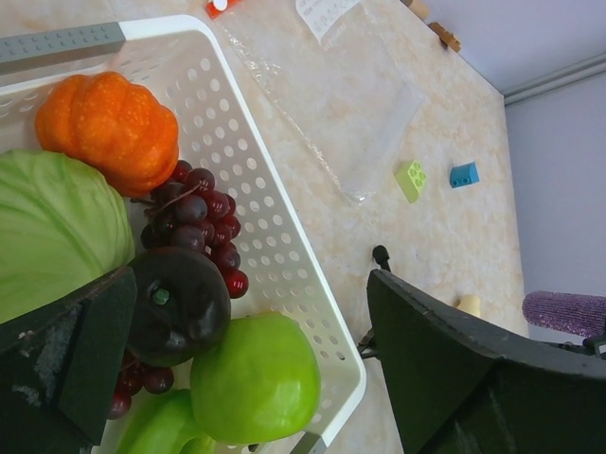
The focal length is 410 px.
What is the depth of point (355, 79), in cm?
51.7
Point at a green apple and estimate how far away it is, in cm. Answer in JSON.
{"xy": [257, 378], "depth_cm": 21.7}
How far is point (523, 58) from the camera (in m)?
0.780
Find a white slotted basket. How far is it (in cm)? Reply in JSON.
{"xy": [238, 123], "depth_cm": 28.2}
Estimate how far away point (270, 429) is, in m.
0.216
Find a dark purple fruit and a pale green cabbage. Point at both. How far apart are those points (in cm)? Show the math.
Dark purple fruit: pixel (176, 303), depth: about 20.0 cm
Pale green cabbage: pixel (20, 236), depth: about 17.9 cm
Gap across the image: about 7.3 cm
Depth gap = 20.0 - 17.9 = 2.1 cm
Total distance = sqrt(gap across the image^2 + depth gap^2) = sqrt(7.3^2 + 2.1^2) = 7.6 cm
